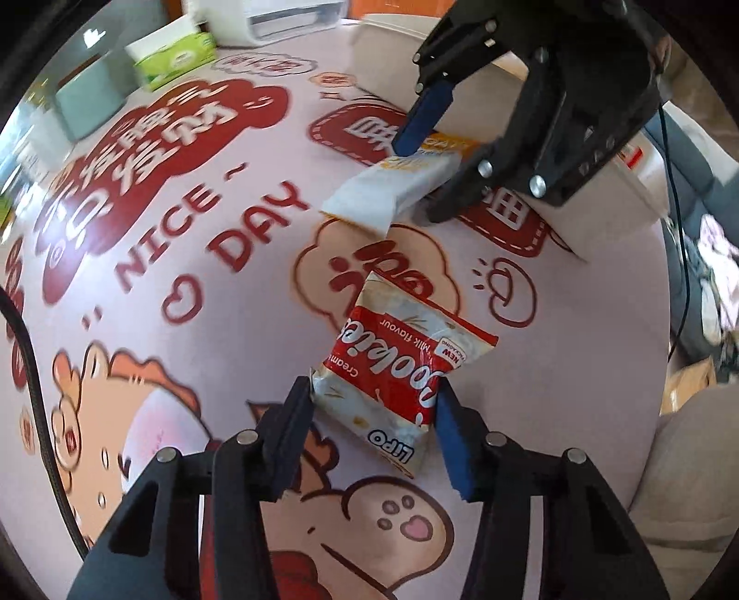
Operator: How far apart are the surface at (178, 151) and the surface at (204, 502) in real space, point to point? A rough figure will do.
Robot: The distance is about 26 cm.
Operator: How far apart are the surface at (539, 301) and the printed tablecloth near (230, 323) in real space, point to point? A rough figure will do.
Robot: The distance is about 18 cm.
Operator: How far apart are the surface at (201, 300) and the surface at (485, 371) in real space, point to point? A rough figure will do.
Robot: The distance is about 15 cm.
